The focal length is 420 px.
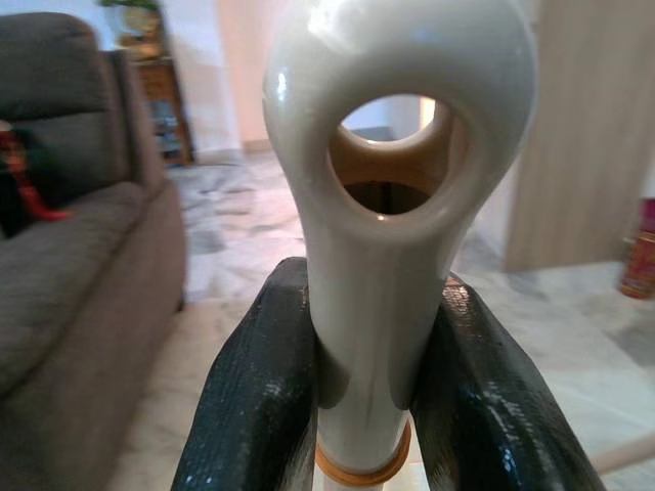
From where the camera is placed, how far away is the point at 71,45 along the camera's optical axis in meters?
0.900

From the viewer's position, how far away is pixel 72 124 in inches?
35.71

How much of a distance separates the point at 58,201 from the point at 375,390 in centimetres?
102.6

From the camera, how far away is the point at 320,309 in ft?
0.212

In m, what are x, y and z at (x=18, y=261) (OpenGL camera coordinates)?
(-0.577, -0.035, -0.768)

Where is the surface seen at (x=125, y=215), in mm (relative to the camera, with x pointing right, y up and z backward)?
(-453, 59, -915)

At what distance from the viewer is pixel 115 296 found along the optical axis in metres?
0.828

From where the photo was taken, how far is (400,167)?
6.4 cm

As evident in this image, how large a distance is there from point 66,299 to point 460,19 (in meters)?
0.883

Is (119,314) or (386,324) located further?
(119,314)

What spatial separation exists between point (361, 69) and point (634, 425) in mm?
1142

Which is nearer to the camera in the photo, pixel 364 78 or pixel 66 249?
pixel 364 78

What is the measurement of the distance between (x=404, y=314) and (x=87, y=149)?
105.8cm

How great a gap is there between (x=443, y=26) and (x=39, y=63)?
1.101 meters

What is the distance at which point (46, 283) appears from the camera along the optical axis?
763 mm

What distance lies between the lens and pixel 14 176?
2.678 feet

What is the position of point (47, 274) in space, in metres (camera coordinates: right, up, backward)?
(-0.522, -0.060, -0.766)

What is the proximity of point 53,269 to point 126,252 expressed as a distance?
140mm

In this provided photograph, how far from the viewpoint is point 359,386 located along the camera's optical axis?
0.235ft

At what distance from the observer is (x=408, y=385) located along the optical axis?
7.5 centimetres
